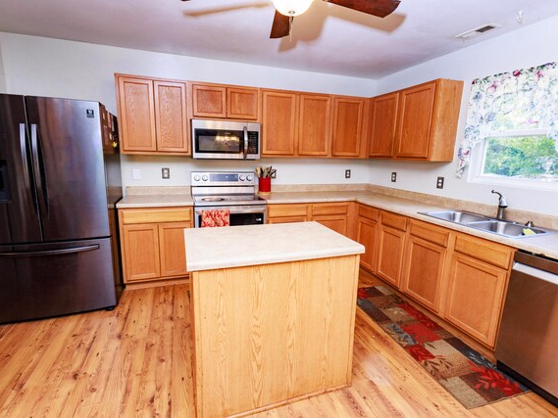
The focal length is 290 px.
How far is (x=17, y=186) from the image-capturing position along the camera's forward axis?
2223 mm

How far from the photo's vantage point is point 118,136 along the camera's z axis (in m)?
3.05

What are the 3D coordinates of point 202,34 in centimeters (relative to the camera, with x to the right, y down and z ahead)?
(-69, -156, 263)

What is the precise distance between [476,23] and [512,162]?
45.3 inches

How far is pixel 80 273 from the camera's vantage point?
2.50 meters

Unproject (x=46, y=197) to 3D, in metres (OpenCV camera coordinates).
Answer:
(-1.83, -0.09, 2.30)

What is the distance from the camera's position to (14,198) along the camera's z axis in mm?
2228

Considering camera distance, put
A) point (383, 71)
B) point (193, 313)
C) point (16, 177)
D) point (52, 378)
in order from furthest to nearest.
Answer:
point (383, 71) → point (16, 177) → point (52, 378) → point (193, 313)

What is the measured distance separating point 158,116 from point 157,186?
80 cm

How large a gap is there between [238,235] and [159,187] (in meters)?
1.98

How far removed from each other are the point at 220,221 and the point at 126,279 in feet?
4.00

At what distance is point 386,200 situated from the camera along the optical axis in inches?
136

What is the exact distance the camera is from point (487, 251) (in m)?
2.04

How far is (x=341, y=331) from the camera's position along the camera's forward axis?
1.71 meters

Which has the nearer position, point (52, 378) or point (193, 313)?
point (193, 313)

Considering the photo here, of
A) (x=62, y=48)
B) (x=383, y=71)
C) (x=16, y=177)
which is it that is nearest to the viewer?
(x=16, y=177)

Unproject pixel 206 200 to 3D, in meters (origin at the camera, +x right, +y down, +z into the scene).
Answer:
(-0.79, -0.10, 3.18)

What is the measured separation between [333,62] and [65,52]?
2.77 metres

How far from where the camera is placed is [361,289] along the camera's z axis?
316 cm

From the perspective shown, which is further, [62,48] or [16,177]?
[62,48]

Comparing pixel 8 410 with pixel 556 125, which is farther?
pixel 556 125

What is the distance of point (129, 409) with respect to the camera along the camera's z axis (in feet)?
5.29

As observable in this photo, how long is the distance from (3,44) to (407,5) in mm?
3548
